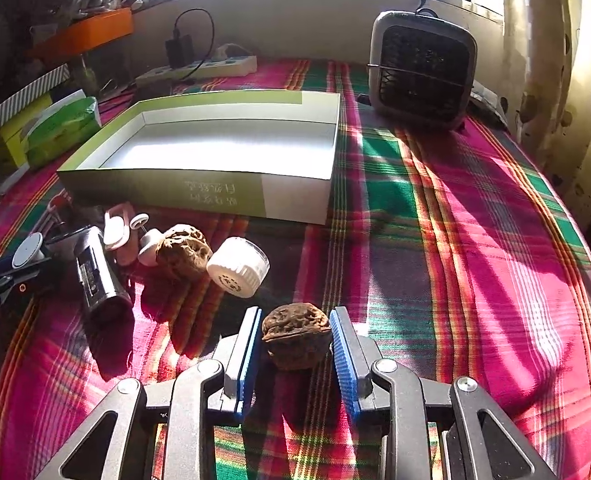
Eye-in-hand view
Which is farther out, the white cap at (238, 273) or the surface at (246, 364)? Answer in a sentence.
The white cap at (238, 273) is more distant.
Work out how far the small grey fan heater at (421, 70) is from the camera's viewpoint. Tell me briefly.
About 224 mm.
Depth to the brown walnut at (294, 336), please. Answer in a sentence.
I'd estimate 102 mm.
At what distance from the camera does the surface at (282, 372) appear? Tell me briefly.
Close to 112 mm.
